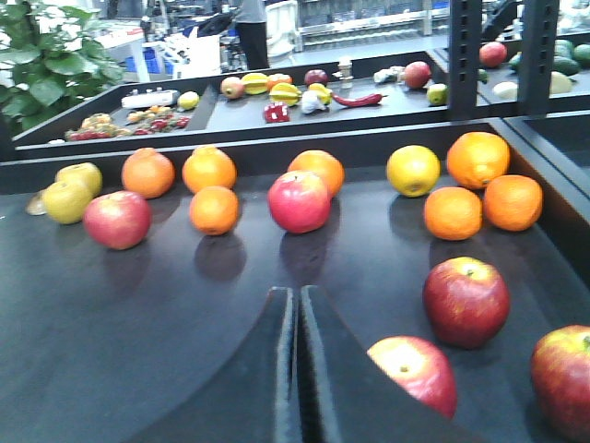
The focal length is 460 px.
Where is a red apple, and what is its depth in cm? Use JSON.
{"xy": [466, 295], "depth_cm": 41.6}
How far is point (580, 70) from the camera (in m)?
1.337
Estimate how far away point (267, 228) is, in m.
0.731
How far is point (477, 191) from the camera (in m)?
0.744
